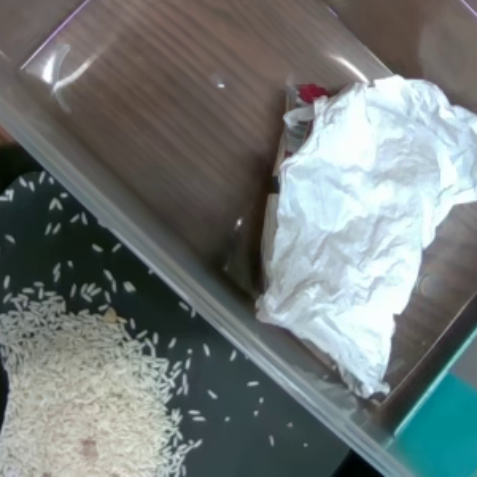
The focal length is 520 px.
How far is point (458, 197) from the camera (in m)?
0.305
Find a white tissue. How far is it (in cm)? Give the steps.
Pixel: (399, 158)
Edge pixels: (279, 177), (422, 253)
Span in the image = sqrt((422 - 279)**2 + (253 - 177)**2) = 162 px
True span ~ 8.0 cm
Distance = focal length * true span / span in the image = 520 * 8.0 / 162 = 25.7 cm
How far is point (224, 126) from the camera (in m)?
0.305
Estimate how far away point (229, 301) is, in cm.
23.5
